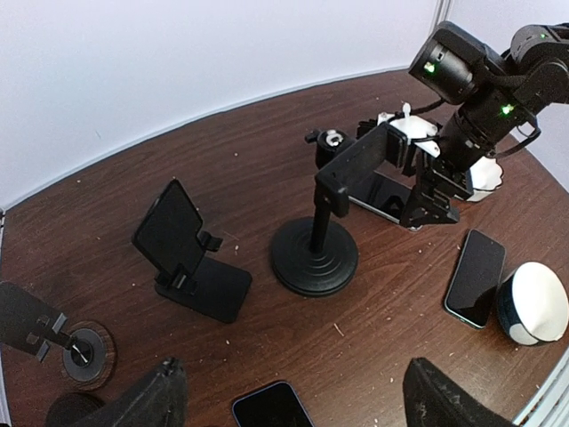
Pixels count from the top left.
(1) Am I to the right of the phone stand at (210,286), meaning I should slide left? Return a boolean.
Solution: True
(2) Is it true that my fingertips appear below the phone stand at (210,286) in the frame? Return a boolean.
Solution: True
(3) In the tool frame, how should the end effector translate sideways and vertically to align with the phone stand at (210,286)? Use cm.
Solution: 10.5 to the left and 13.2 down
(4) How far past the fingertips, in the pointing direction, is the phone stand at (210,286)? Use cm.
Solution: 22.6
